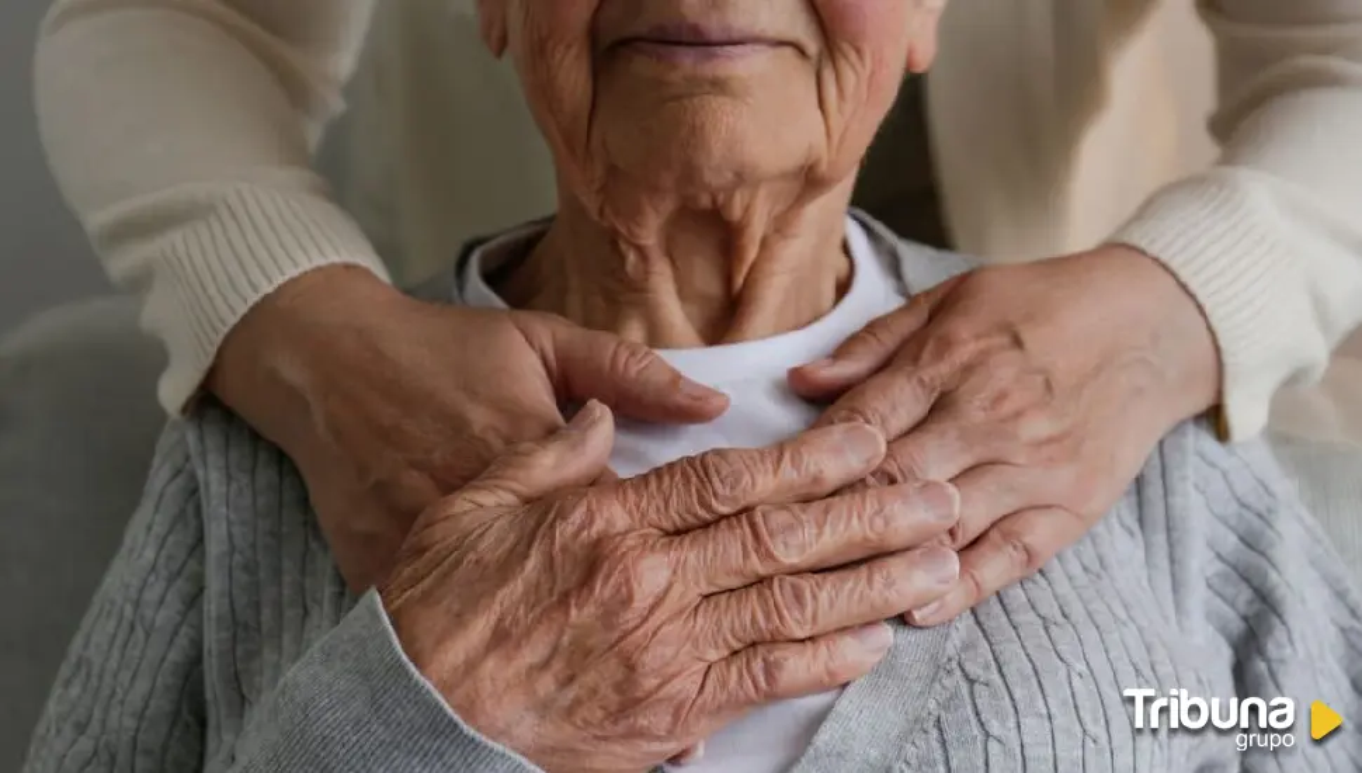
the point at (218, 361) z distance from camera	62.3 centimeters
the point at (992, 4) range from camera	77.2 centimeters
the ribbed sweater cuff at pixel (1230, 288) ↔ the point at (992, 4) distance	19.8 centimeters
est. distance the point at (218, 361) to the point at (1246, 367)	32.5 centimeters
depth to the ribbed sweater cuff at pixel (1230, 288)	62.1 centimeters
